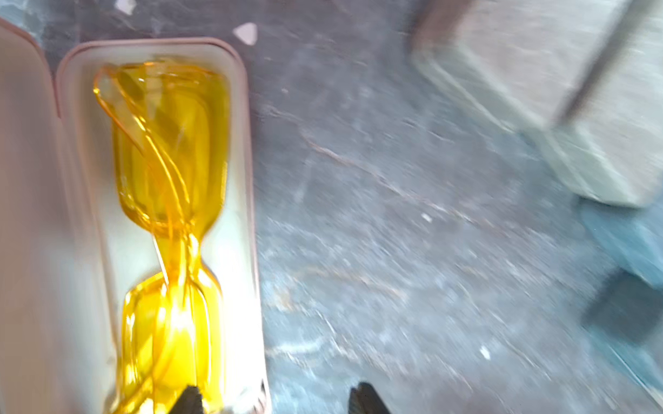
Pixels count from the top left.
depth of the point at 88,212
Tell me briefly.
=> Roughly 5 inches from the viewpoint.
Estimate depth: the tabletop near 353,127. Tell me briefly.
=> It's about 7 inches away.
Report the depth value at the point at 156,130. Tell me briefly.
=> It's 5 inches away.
